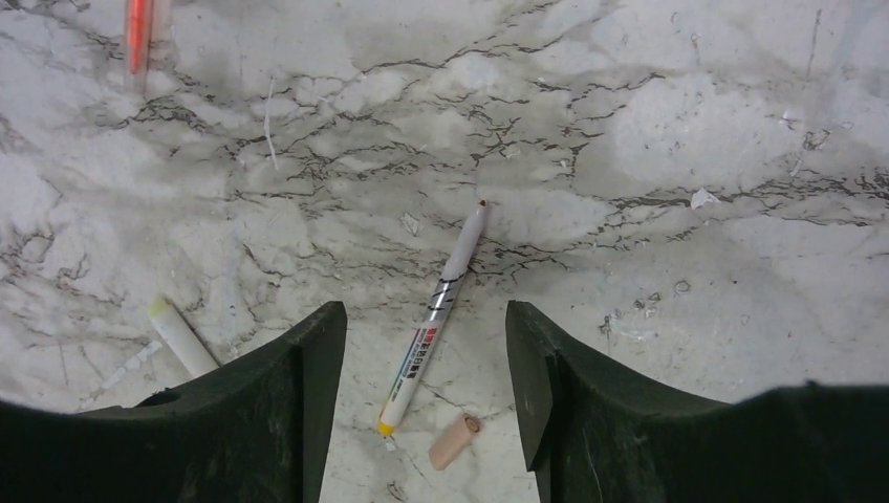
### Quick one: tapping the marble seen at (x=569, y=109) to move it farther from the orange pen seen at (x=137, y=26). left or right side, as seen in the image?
left

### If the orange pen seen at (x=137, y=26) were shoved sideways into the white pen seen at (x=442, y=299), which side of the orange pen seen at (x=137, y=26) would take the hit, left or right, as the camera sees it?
right

